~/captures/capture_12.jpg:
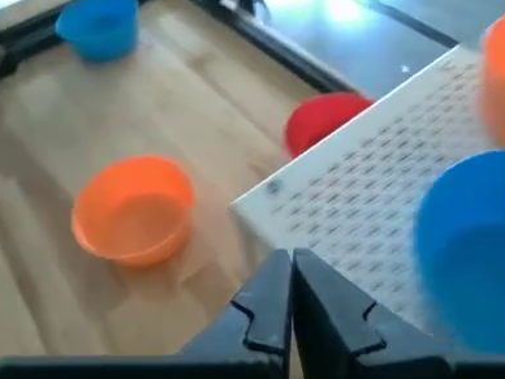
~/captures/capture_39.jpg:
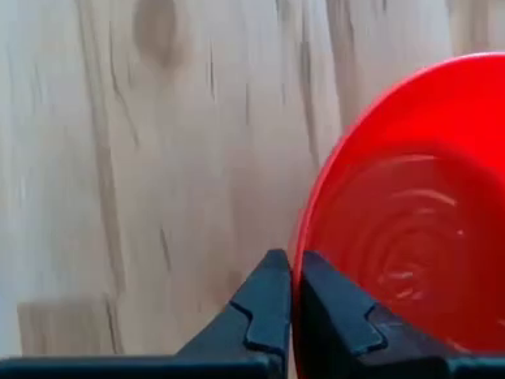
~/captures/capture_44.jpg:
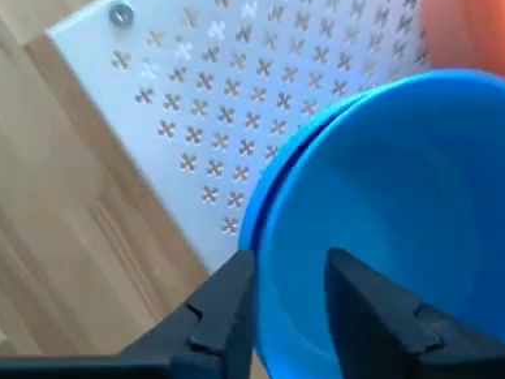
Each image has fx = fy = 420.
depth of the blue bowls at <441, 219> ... 18 cm
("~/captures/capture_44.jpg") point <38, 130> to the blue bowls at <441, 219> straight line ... 28 cm
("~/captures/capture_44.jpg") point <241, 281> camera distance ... 8 cm
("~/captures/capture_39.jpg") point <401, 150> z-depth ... 14 cm
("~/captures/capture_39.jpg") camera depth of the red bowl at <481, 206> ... 14 cm
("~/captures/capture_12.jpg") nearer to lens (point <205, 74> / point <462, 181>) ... point <462, 181>
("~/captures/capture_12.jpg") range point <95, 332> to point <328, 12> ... 211 cm
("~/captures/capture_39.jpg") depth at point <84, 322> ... 16 cm
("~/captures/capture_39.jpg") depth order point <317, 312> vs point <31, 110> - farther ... point <31, 110>
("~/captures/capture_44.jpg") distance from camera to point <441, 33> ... 17 cm
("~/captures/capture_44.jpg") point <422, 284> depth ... 18 cm
